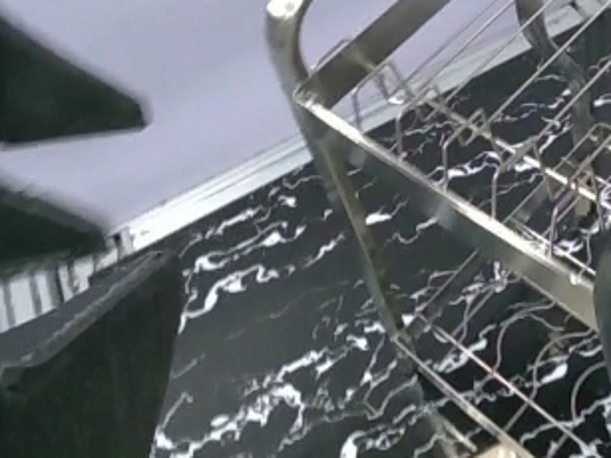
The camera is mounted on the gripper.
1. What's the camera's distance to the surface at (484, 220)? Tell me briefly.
Somewhere near 0.331 m.
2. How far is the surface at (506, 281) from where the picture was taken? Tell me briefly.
0.718 m.
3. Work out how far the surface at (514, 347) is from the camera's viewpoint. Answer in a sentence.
It's roughly 0.681 m from the lens.
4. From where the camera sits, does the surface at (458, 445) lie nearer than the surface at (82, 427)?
No.
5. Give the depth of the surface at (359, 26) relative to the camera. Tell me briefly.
0.862 m or so.
